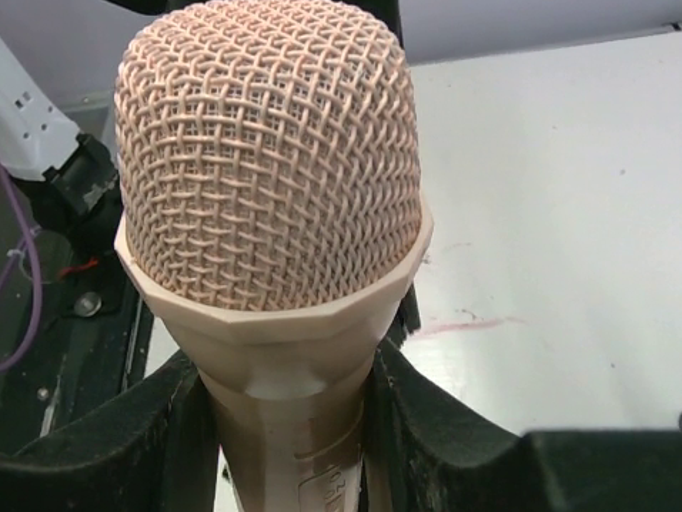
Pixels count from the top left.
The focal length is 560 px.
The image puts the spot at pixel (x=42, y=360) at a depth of 557 mm.
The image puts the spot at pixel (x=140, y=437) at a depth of 75 mm.
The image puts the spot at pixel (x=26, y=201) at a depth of 692 mm.
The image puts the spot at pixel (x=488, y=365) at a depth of 501 mm.
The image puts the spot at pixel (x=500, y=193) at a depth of 611 mm.
